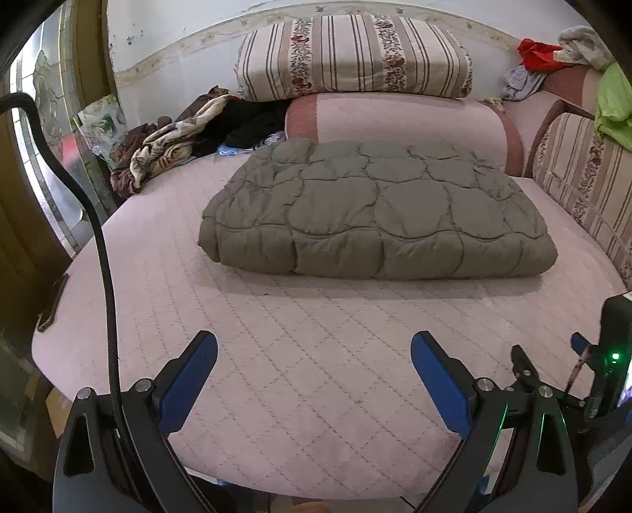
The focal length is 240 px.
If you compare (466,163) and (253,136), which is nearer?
(466,163)

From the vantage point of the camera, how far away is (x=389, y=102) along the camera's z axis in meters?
0.586

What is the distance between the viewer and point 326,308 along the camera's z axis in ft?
0.923

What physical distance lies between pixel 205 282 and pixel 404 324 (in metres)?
0.269

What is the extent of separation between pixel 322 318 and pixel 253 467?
17.8cm

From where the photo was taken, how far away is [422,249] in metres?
0.250

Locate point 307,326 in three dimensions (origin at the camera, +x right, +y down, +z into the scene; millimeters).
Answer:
(-8, 70, 264)

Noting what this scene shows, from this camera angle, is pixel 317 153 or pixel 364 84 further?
pixel 364 84

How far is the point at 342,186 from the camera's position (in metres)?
0.294

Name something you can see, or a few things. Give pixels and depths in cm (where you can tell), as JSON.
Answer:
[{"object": "grey-green quilted padded garment", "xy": [375, 209], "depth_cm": 26.7}, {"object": "pink bolster", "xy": [395, 115], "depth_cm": 58.4}, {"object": "pink quilted bed", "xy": [277, 355], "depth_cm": 23.9}, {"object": "striped cushion", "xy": [356, 55], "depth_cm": 51.7}, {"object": "black cable", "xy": [103, 253]}]

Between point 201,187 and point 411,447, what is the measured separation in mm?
676

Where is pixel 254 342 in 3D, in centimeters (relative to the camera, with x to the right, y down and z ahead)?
(-6.6, 8.7, 25.2)

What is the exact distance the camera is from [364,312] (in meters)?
0.273

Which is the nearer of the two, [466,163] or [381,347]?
[381,347]

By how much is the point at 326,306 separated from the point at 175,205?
18.82 inches

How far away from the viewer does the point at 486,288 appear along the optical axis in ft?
0.905

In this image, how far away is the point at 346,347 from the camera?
24.1 centimetres

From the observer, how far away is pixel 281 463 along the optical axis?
0.520 ft
